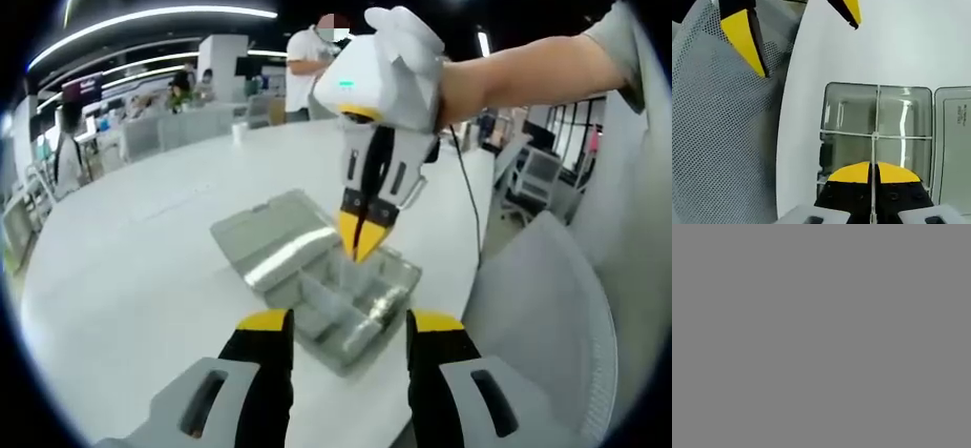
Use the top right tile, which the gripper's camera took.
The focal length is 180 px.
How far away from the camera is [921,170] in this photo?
0.563 ft

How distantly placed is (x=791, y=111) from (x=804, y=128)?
32 millimetres

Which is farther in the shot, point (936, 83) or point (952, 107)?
point (936, 83)

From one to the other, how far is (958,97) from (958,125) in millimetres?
31

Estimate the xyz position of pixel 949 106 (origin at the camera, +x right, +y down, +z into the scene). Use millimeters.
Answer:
(138, -1, 154)

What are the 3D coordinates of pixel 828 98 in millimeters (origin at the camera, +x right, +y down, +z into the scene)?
(7, -14, 190)

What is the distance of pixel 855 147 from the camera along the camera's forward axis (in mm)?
216

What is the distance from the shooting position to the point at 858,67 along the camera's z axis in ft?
0.765

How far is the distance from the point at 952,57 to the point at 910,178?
0.708 ft

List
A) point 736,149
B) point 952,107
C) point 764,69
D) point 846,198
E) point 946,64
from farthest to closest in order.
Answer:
point 736,149, point 946,64, point 952,107, point 764,69, point 846,198

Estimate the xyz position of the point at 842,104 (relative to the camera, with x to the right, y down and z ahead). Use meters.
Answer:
(0.028, -0.010, 0.230)

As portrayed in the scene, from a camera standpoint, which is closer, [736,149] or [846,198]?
[846,198]

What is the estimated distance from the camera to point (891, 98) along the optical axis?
209 millimetres

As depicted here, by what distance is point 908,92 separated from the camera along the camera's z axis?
168mm

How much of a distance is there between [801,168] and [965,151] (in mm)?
205

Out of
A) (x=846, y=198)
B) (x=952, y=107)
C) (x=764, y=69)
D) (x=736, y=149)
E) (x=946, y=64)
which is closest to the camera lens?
(x=846, y=198)

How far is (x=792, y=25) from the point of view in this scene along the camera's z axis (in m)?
0.280

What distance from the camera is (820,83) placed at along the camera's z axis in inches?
9.66

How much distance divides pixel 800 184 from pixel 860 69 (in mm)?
184

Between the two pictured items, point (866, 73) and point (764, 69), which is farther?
point (866, 73)

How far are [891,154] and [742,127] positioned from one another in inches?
8.35

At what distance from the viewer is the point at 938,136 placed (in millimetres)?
158

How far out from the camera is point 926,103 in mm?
163
